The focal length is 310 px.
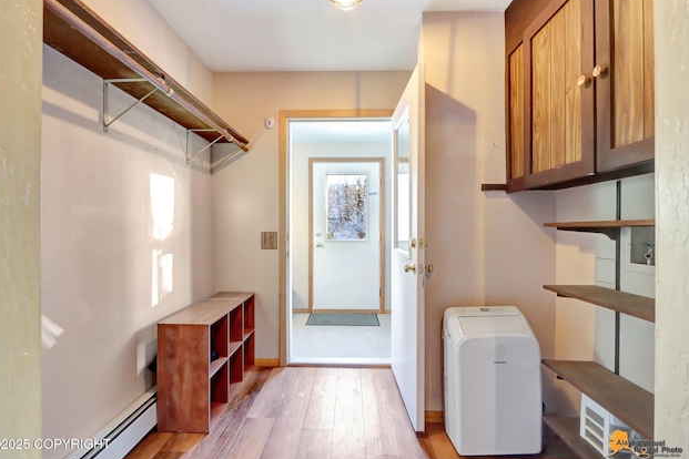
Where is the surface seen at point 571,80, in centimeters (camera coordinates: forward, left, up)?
(132, -96, 63)

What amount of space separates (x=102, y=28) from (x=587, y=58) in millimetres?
1837

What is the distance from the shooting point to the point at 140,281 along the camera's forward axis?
1.68 meters

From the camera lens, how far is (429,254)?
1.87m

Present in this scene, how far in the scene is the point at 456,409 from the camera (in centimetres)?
157

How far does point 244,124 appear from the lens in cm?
254

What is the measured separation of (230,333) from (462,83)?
228 centimetres

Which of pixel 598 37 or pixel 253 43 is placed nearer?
pixel 598 37

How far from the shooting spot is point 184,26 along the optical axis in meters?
1.96

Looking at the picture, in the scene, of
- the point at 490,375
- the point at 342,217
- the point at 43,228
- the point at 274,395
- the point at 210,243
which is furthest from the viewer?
the point at 342,217

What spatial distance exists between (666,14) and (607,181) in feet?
3.99

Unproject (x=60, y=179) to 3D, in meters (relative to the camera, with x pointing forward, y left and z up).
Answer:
(1.22, 1.11, 0.20)

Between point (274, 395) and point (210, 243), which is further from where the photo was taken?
point (210, 243)

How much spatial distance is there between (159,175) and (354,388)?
1894 mm

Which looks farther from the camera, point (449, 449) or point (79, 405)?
point (449, 449)

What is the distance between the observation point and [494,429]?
1.54 metres

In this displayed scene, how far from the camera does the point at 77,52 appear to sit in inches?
46.6

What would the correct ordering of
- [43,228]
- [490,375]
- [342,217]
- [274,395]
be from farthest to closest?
[342,217] → [274,395] → [490,375] → [43,228]

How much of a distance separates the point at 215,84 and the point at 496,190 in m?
2.27

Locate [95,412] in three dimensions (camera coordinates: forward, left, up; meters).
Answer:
(1.39, 1.10, -0.81)

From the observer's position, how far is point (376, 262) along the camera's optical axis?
428 cm

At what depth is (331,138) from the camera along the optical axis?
3992 millimetres

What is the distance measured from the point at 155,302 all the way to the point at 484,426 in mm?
1879
